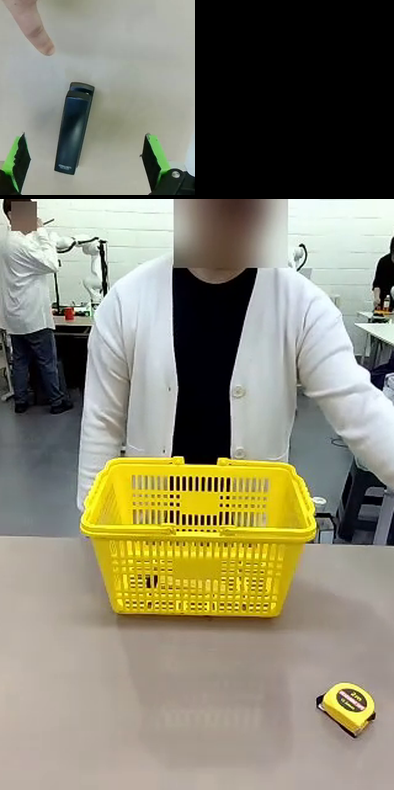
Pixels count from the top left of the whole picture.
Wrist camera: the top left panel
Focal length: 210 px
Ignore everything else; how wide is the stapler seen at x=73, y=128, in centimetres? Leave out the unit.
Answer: 2.9
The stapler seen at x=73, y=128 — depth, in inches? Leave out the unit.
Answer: 9.2
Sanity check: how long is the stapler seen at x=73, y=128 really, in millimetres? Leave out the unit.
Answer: 121
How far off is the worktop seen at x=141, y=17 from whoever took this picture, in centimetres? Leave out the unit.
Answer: 27.0
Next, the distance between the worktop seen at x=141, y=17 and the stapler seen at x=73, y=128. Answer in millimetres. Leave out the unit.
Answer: 169
